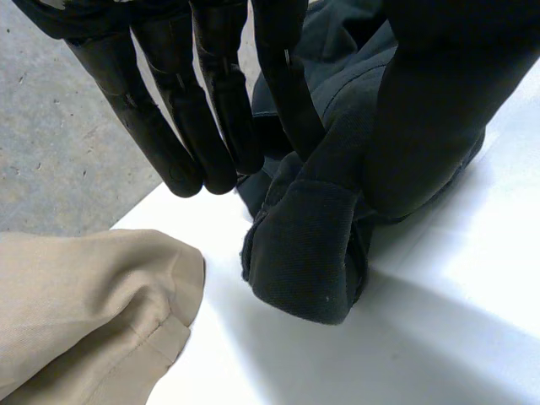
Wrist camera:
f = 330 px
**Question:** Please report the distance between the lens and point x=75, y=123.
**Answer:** About 55.2 cm from the camera.

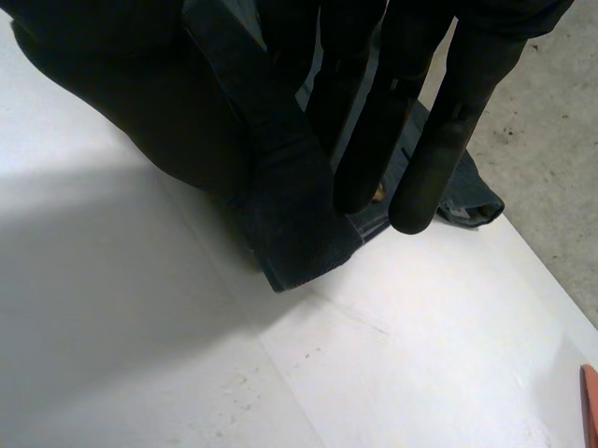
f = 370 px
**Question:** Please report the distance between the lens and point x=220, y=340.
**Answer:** About 12.9 cm from the camera.

